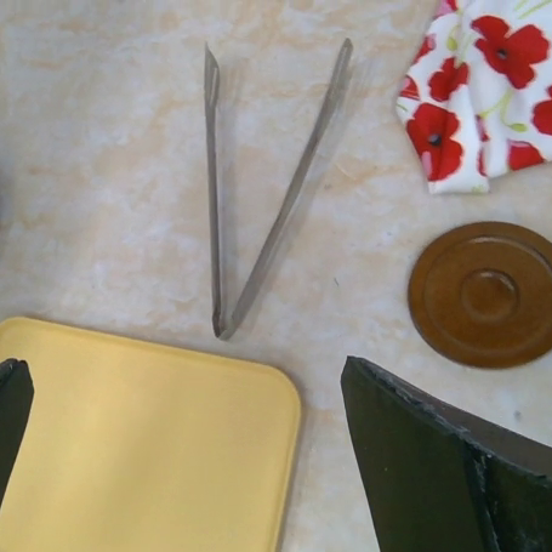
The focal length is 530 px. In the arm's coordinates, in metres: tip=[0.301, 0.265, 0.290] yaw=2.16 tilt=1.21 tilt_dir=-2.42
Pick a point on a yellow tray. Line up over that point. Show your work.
Yellow tray: pixel (147, 491)
Spot straight below the gripper: (311, 431)
Error right in the picture ~ -0.135 m
Error up in the picture ~ -0.044 m
Picture right, in the arm's axes = (cos(yaw), sin(yaw)) = (cos(2.16), sin(2.16)) = (-0.556, 0.831)
Picture up, in the arm's axes = (-sin(yaw), cos(yaw)) = (-0.831, -0.556)
Move = error right * picture right + error up * picture up = -0.135 * (-0.556, 0.831) + (-0.044) * (-0.831, -0.556) = (0.112, -0.088) m
Target = tip + move = (0.301, 0.265) + (0.112, -0.088) = (0.413, 0.177) m
Length of the move = sqrt(0.112**2 + (-0.088)**2) = 0.142 m
Lined up before moving (within 0.02 m)? 0.142 >= 0.02, so no
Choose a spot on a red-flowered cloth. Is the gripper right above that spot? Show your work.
Red-flowered cloth: pixel (544, 79)
Spot straight below the gripper: (311, 431)
Error right in the picture ~ 0.196 m
Error up in the picture ~ 0.252 m
Picture right, in the arm's axes = (cos(yaw), sin(yaw)) = (cos(2.16), sin(2.16)) = (-0.556, 0.831)
Picture up, in the arm's axes = (-sin(yaw), cos(yaw)) = (-0.831, -0.556)
Move = error right * picture right + error up * picture up = 0.196 * (-0.556, 0.831) + 0.252 * (-0.831, -0.556) = (-0.318, 0.023) m
Target = tip + move = (0.301, 0.265) + (-0.318, 0.023) = (-0.017, 0.288) m
Length of the move = sqrt((-0.318)**2 + 0.023**2) = 0.319 m
Lined up (within 0.02 m)? 0.319 >= 0.02, so no
